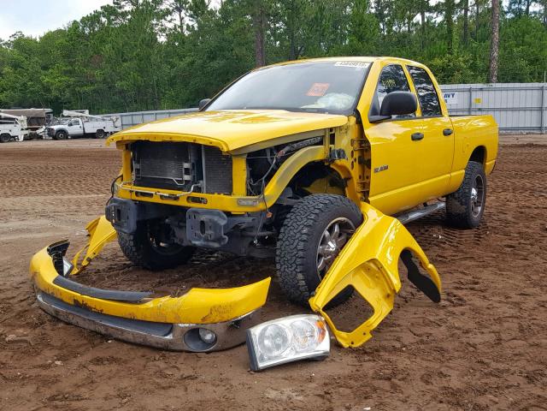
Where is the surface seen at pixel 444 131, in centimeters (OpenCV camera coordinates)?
(185, -80, 632)

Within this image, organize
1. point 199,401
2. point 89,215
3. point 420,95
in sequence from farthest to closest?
point 89,215 > point 420,95 > point 199,401

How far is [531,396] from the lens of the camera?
3.16 meters

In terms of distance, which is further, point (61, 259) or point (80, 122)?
point (80, 122)

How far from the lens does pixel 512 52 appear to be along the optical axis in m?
39.2

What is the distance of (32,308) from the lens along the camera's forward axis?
460cm

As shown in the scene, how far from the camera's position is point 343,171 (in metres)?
4.91

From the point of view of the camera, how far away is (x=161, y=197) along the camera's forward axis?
4379mm

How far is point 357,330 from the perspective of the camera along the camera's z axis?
3795 mm

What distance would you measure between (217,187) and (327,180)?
4.32 feet

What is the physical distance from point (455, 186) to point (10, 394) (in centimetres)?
522

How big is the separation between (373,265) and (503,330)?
3.26ft

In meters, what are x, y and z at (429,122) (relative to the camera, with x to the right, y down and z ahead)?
(1.63, -0.87, 6.09)

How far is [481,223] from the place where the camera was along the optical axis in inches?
303

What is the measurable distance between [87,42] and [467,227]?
63037mm

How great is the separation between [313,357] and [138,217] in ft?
6.17

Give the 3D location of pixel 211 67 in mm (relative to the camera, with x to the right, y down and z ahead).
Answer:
(-5086, -11330, 47906)

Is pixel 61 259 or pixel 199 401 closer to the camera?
pixel 199 401

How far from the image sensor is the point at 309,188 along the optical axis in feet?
16.5

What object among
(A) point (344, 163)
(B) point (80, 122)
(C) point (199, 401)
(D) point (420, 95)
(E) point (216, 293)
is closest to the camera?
(C) point (199, 401)

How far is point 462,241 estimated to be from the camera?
671 centimetres

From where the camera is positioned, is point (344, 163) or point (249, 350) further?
point (344, 163)

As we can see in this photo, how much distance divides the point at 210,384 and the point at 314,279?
1.18m
